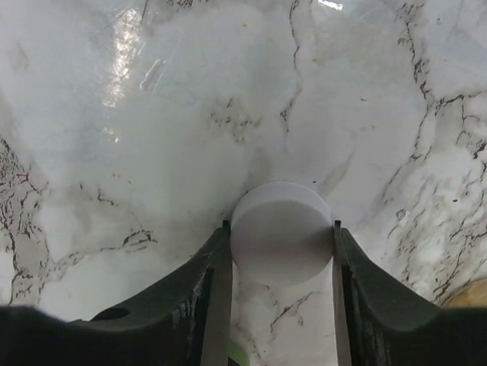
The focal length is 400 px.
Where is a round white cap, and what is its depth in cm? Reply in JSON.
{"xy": [281, 233], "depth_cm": 14.2}
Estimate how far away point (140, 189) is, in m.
0.141
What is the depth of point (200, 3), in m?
0.116
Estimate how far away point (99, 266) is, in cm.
15.5
